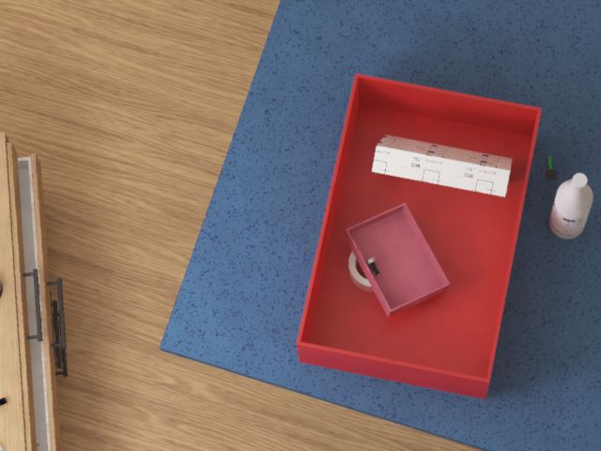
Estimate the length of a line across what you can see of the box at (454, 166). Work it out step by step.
Actual span ≈ 27.7 cm
Opposite edges: (376, 152), (508, 177)
Span in the image = sqrt((508 - 376)^2 + (177 - 152)^2) = 134 px
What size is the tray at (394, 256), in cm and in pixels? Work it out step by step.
Actual span ≈ 21.4 cm
Opposite edges: (373, 217), (419, 302)
Span in the image = sqrt((419 - 373)^2 + (302 - 217)^2) = 97 px
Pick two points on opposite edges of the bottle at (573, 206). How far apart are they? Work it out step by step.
Actual span ≈ 7.1 cm
Opposite edges: (555, 201), (588, 210)
Span in the image = sqrt((588 - 555)^2 + (210 - 201)^2) = 34 px
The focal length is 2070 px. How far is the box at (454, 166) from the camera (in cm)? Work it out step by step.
Distance = focal length * actual span / span in the image = 2070 * 27.7 / 134 = 427.9 cm
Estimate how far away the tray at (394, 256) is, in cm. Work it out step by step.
Distance = focal length * actual span / span in the image = 2070 * 21.4 / 97 = 456.7 cm
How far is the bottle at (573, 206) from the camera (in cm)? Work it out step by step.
Distance = focal length * actual span / span in the image = 2070 * 7.1 / 34 = 432.3 cm
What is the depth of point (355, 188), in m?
4.497
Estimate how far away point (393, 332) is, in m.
4.404
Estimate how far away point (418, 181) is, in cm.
449.6
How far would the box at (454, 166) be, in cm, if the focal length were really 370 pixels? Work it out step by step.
Distance = focal length * actual span / span in the image = 370 * 27.7 / 134 = 76.5 cm
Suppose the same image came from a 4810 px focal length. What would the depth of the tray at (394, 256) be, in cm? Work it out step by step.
Distance = focal length * actual span / span in the image = 4810 * 21.4 / 97 = 1061.2 cm
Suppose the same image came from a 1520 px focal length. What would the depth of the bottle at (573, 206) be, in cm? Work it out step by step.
Distance = focal length * actual span / span in the image = 1520 * 7.1 / 34 = 317.4 cm
